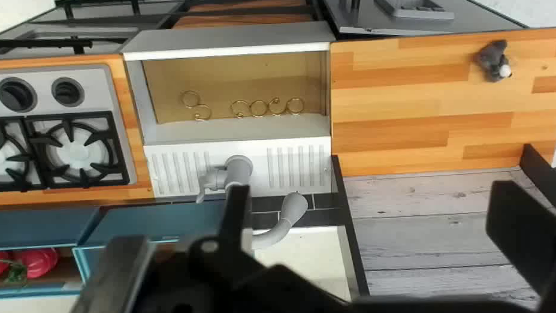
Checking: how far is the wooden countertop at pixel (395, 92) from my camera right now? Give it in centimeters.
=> 75.7 cm
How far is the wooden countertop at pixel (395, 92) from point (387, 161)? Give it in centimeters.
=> 14.1 cm
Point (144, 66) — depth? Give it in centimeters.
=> 79.8 cm
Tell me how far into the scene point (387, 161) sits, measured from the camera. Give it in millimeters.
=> 827 mm
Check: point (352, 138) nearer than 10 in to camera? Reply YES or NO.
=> NO
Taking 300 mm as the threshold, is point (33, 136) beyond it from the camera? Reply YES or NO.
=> YES
